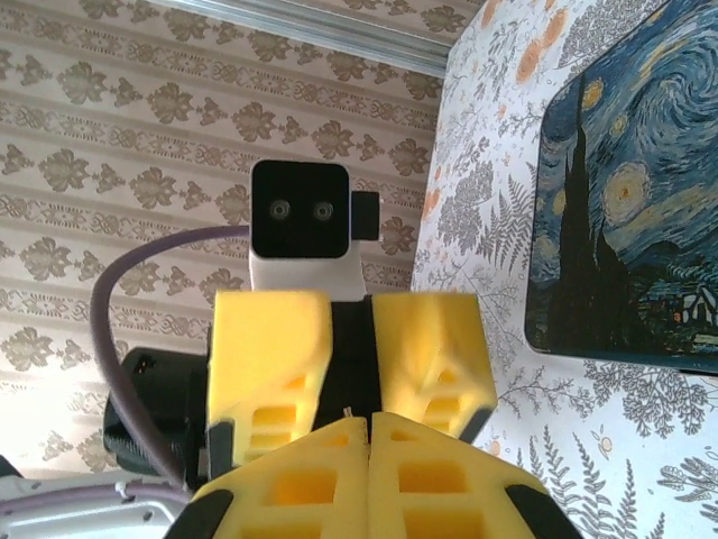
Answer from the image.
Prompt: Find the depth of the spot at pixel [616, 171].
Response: Approx. 16 cm.

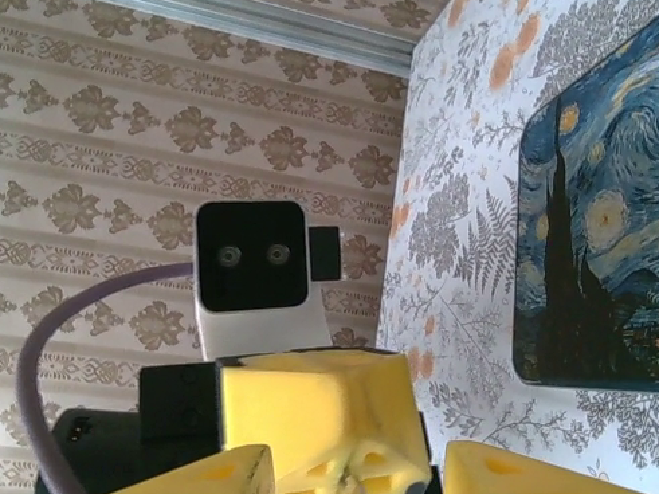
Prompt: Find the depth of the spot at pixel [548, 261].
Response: Approx. 22 cm.

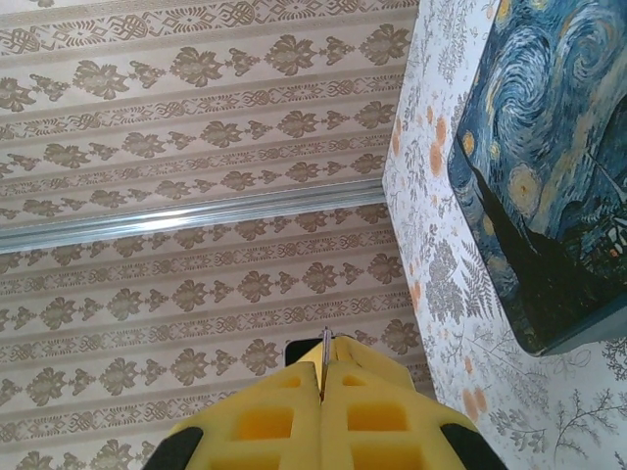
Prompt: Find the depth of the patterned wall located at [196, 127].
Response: Approx. 65 cm.

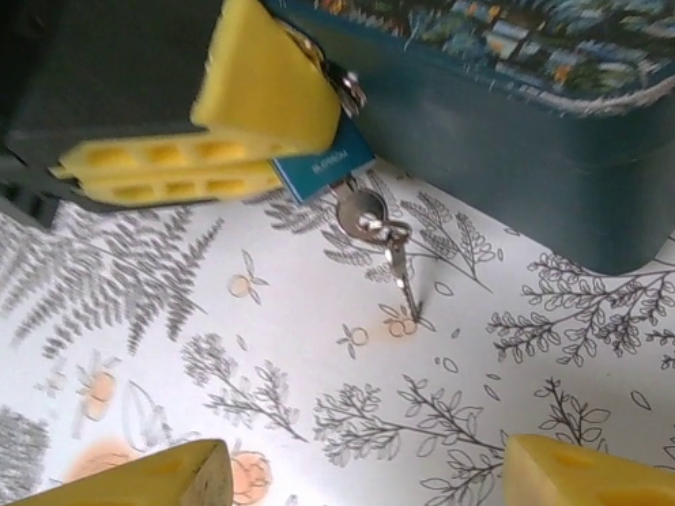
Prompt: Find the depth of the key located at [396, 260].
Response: Approx. 16 cm.

